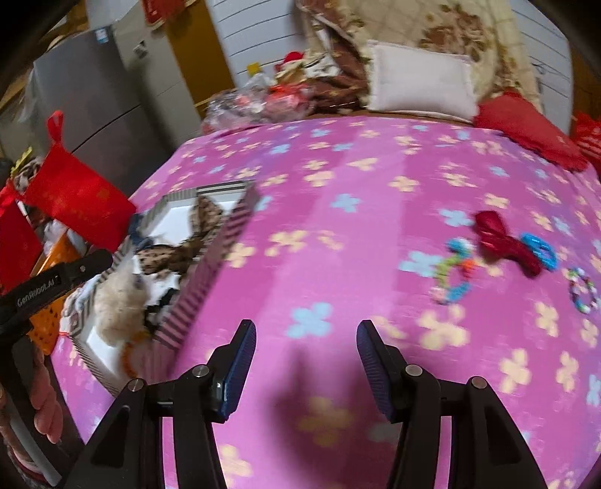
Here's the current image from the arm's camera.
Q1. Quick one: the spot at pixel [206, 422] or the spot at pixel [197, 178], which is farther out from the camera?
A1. the spot at pixel [197, 178]

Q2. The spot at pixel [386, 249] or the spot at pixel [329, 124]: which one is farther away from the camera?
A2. the spot at pixel [329, 124]

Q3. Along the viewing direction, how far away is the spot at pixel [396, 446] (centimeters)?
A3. ~11.8 centimeters

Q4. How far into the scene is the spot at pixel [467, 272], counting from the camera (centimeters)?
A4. ~18.7 centimeters

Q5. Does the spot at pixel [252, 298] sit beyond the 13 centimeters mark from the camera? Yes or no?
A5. yes

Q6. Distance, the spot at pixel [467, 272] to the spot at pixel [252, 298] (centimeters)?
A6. ~22.0 centimeters

